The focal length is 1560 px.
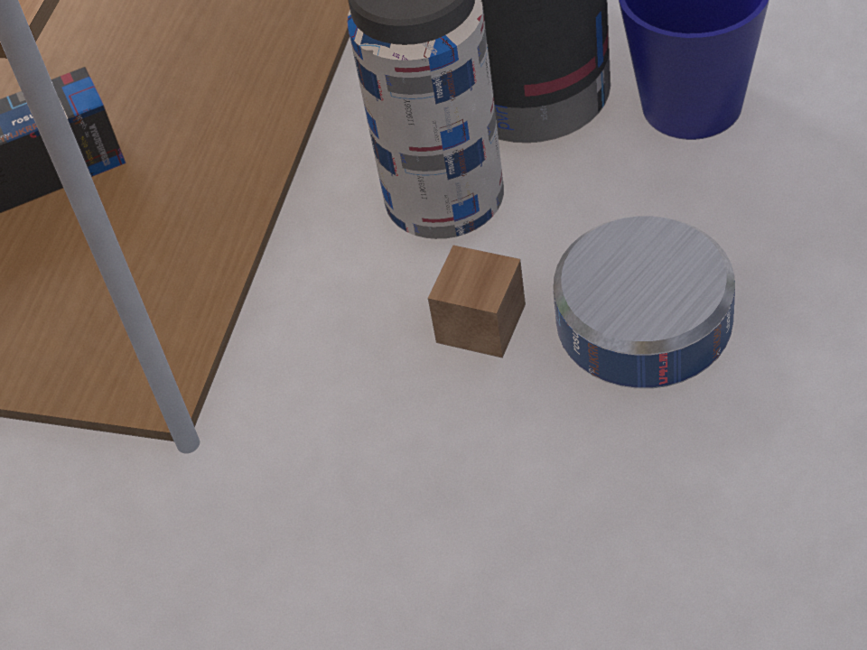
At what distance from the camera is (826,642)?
64.6 centimetres

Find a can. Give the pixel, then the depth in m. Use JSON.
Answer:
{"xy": [644, 301], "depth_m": 0.724}

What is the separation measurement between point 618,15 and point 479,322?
254mm

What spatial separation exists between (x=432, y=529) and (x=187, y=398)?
0.141 meters

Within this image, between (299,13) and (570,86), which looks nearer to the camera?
(570,86)

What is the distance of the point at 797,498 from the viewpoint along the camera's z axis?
0.690 metres

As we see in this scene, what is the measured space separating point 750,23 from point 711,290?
0.465 feet

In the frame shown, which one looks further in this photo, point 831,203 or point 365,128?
point 365,128

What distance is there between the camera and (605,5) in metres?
0.805

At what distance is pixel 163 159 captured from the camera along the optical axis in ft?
2.826

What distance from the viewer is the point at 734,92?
810 millimetres

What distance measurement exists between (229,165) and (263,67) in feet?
0.258

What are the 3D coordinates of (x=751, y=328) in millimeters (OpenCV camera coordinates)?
(153, 2, 751)

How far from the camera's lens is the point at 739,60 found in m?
0.789

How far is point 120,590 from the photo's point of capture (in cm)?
70.1

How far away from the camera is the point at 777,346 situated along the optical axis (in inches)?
29.25

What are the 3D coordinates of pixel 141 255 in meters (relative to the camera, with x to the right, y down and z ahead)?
(-0.153, -0.037, 0.818)

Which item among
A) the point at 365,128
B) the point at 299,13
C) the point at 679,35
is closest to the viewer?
the point at 679,35
